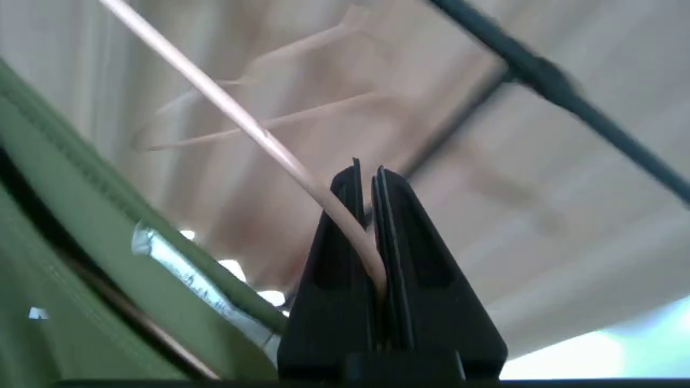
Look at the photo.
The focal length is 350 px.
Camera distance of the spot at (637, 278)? Approx. 73.1 centimeters.
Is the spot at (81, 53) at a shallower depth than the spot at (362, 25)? No.
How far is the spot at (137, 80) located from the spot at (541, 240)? Approx. 98.8 centimeters.
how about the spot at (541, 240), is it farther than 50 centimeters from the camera Yes.
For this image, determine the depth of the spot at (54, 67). Approx. 79.0 centimeters.
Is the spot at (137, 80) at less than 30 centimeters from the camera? No.
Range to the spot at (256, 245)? Approx. 110.6 centimeters.
